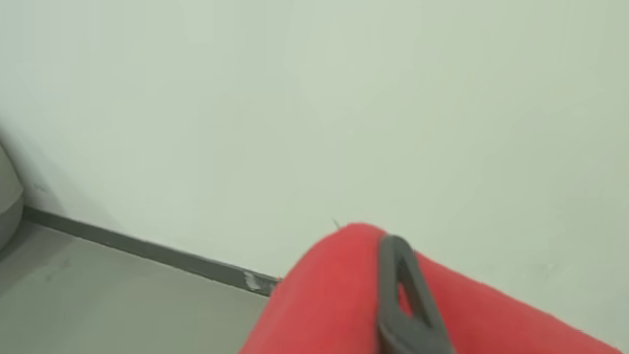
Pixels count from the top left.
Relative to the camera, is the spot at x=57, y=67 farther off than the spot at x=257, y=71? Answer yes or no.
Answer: Yes
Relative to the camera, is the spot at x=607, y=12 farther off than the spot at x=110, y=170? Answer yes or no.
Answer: No
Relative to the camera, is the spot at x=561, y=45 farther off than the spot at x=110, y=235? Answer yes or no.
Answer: No
